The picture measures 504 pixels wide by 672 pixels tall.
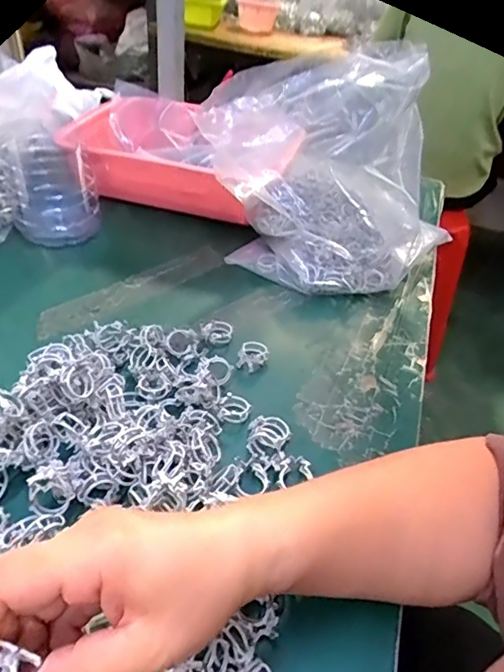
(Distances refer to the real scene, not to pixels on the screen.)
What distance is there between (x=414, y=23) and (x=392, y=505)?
91.9cm

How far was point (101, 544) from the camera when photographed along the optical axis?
0.194 metres

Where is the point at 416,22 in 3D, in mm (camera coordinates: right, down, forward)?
(290, -553, 878)

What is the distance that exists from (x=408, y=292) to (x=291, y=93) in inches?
9.81

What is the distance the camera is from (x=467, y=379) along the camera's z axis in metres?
1.483

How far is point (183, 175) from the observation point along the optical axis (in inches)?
23.98

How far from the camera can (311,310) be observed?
1.727ft

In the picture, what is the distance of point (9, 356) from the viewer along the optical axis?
52.3 cm

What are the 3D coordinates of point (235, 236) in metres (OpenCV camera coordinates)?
(-0.021, -0.123, 0.620)

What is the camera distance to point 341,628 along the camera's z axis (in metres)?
0.295

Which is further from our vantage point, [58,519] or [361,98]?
[361,98]

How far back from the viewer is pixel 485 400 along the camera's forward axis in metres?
1.509

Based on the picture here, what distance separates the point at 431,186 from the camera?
0.771m

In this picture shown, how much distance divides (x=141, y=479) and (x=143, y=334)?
0.508ft

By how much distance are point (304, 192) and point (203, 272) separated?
143 mm

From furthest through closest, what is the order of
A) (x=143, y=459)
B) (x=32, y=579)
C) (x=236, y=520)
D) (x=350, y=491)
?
(x=143, y=459) → (x=350, y=491) → (x=236, y=520) → (x=32, y=579)

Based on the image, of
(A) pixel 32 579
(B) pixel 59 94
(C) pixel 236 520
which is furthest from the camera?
(B) pixel 59 94

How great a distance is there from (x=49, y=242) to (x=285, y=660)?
0.496 m

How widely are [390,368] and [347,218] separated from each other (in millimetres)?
185

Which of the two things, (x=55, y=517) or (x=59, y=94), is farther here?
(x=59, y=94)

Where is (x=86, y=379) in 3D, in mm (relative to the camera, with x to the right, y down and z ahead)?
(-125, 33, 374)

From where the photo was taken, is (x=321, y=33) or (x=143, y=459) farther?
(x=321, y=33)

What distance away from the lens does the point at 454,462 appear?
1.042 feet
